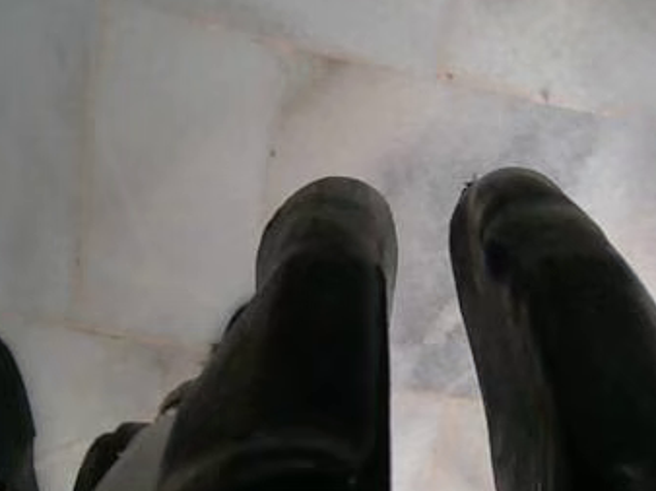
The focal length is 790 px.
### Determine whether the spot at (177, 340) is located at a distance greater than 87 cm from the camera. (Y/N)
N

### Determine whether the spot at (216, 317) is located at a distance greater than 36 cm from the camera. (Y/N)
Y

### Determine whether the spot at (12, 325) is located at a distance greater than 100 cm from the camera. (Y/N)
N

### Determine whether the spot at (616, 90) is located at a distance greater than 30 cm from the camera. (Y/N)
Y

